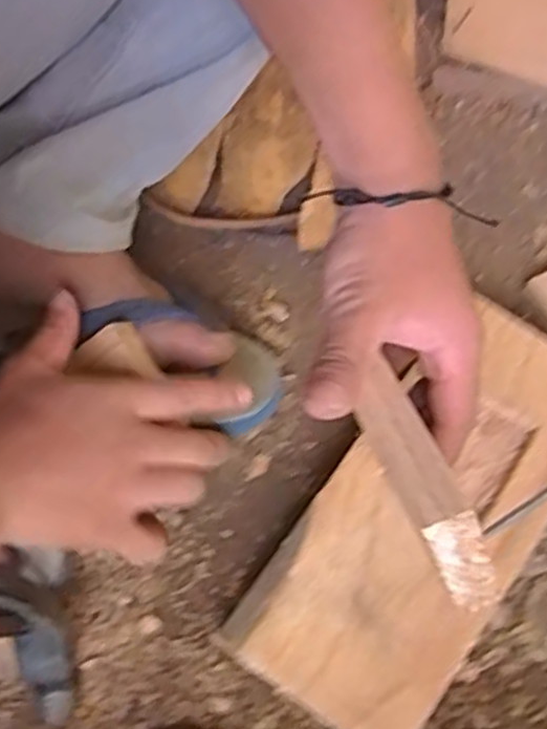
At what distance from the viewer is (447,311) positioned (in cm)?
33.3

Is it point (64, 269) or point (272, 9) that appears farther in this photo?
point (64, 269)

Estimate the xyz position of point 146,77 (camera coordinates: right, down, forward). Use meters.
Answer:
(-0.070, -0.156, 0.436)

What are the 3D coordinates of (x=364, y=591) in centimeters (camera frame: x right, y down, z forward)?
(5.0, 12.6, 43.5)

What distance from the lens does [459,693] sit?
467 millimetres

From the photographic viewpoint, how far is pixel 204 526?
50.0 centimetres

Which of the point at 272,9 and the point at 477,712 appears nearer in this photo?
the point at 272,9

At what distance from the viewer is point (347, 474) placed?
0.463m

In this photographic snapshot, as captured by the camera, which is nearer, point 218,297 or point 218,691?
point 218,691

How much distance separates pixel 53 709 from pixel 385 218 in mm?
333

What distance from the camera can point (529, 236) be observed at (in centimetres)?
59.9

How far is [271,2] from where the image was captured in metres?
0.302

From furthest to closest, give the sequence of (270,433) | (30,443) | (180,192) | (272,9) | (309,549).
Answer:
(180,192), (270,433), (309,549), (30,443), (272,9)

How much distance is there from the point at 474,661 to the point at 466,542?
228 millimetres

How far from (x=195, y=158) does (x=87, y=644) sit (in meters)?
0.340

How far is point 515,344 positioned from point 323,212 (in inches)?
6.47

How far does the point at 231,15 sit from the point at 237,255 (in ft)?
0.708

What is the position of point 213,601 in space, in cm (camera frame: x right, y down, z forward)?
(-3.8, 14.8, 48.6)

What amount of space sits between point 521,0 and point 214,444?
0.424 metres

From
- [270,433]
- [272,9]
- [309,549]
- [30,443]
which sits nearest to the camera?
[272,9]

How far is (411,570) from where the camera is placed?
0.441 m

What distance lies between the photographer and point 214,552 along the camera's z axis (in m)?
0.495

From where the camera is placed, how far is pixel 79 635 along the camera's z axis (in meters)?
0.469
